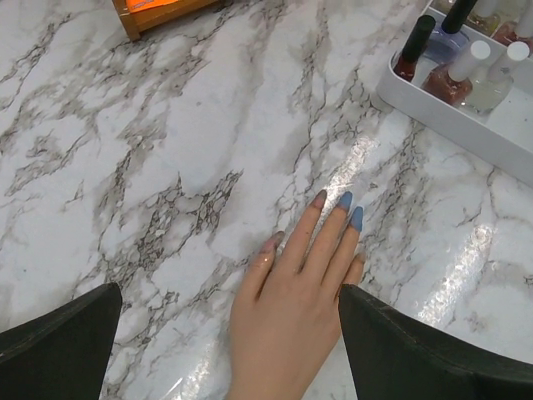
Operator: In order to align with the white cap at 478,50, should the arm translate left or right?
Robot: Right.
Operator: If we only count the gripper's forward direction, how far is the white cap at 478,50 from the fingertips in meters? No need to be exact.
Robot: 0.21 metres.
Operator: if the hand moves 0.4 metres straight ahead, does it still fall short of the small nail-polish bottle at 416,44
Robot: No.
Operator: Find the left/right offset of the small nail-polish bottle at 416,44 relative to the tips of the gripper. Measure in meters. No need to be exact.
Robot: 0.15 metres right.
